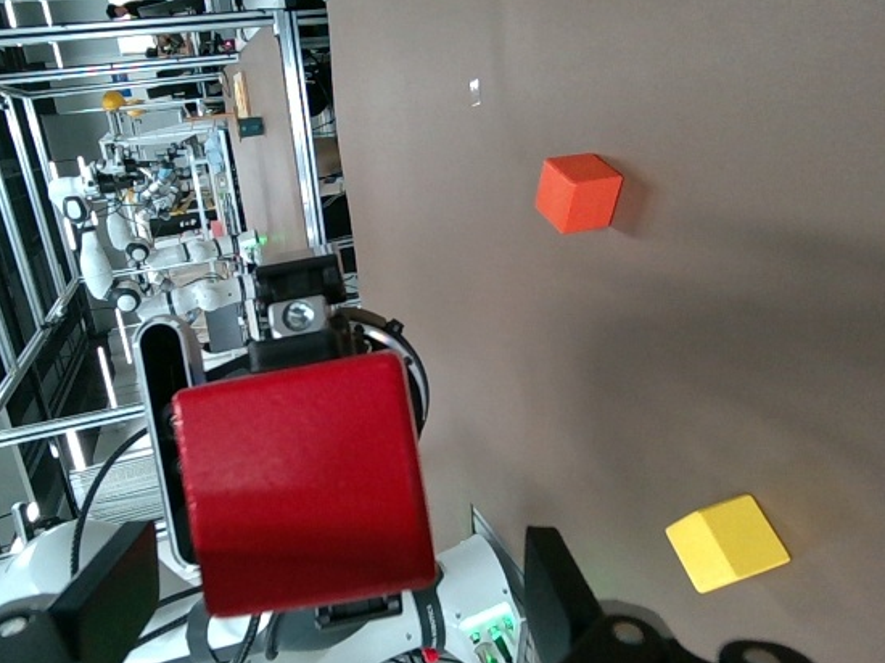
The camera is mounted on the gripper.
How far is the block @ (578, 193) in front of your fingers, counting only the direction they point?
Approximately 36.3 centimeters.
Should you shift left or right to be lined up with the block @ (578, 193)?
Easy: right.
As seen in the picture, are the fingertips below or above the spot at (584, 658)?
The fingertips appear above the spot at (584, 658) in the picture.
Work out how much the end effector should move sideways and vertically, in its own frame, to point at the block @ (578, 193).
Go 17.2 centimeters to the right and 11.5 centimeters up.
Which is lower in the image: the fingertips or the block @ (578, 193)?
In the image, the fingertips appear lower than the block @ (578, 193).
